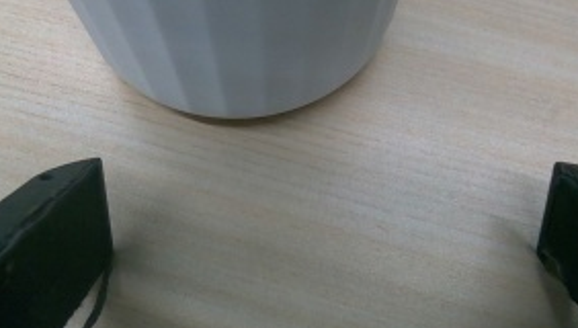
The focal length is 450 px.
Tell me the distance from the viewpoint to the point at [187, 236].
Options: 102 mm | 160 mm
102 mm
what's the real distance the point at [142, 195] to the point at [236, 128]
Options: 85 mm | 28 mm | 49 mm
28 mm
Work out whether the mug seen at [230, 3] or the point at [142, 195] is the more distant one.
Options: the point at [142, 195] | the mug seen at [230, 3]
the point at [142, 195]
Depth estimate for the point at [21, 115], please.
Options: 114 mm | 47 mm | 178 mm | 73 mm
114 mm
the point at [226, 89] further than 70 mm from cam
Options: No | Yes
Yes
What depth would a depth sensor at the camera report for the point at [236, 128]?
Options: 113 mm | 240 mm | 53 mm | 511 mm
113 mm
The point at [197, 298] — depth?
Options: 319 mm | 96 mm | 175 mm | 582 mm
96 mm
